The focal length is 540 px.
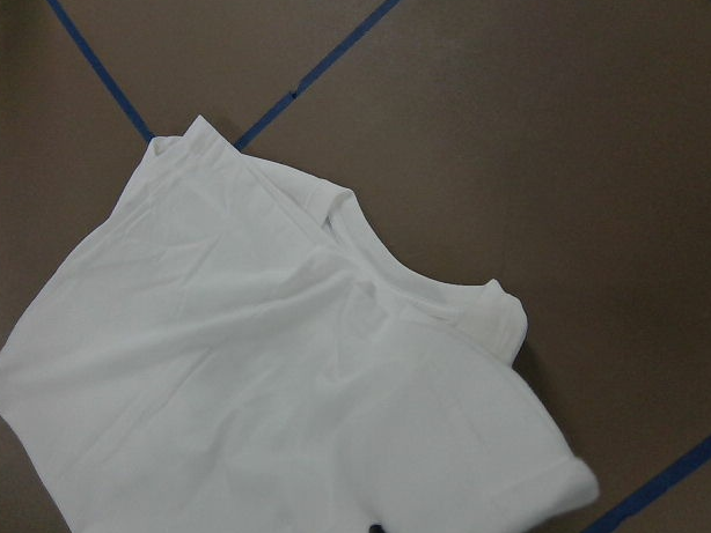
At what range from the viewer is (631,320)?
1.141 feet

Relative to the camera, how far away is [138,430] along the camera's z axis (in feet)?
1.44

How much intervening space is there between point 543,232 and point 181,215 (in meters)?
0.30

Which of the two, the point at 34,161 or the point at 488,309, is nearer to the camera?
the point at 488,309

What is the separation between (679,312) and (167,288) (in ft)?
1.25

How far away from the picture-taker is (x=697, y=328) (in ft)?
1.10

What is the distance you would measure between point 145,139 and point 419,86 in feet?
0.86

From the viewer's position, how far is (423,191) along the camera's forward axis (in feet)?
1.34

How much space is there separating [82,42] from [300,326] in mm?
398

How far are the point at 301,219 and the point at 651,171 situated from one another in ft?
0.83

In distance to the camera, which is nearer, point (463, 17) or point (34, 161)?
point (463, 17)

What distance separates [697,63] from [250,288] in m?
0.36

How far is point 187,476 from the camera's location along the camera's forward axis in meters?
0.41

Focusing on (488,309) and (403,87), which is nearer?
(488,309)

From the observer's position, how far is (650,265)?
350 millimetres

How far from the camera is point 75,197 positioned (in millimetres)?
519

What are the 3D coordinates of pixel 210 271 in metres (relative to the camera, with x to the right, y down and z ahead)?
(-0.120, 0.004, 0.442)

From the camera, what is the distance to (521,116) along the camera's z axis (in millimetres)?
397

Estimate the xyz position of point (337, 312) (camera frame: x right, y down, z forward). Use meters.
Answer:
(-0.014, 0.035, 0.402)

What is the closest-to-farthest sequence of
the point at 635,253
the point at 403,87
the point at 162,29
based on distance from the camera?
the point at 635,253 < the point at 403,87 < the point at 162,29

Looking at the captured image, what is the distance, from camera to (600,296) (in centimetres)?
35.7

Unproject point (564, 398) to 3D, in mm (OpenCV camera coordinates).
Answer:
(137, 87, 352)

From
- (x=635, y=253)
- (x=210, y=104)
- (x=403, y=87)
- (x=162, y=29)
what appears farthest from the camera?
(x=162, y=29)
